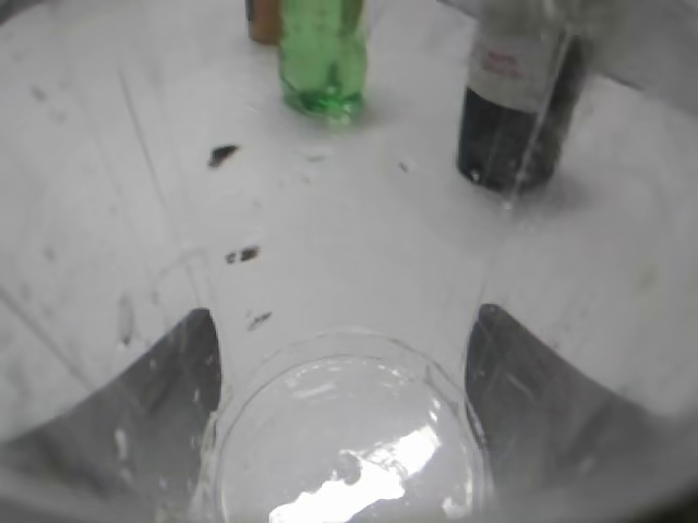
For this image, determine the depth of point x=414, y=69. Say it as you would aloud. Forty-one centimetres
Which is at less depth: point x=276, y=95 or point x=261, y=29? Point x=276, y=95
how far apart point x=337, y=85 and point x=414, y=69
Say it as you would aloud. Eight centimetres
At what distance from the camera does point x=290, y=102 appear? Say it as you would aloud. Thirty-six centimetres
At what distance from the camera does point x=325, y=60 appear? Say it as you would aloud. Thirty-five centimetres
How far is point x=303, y=63 from me, looking through this camera? Say it as you would aloud. Thirty-five centimetres
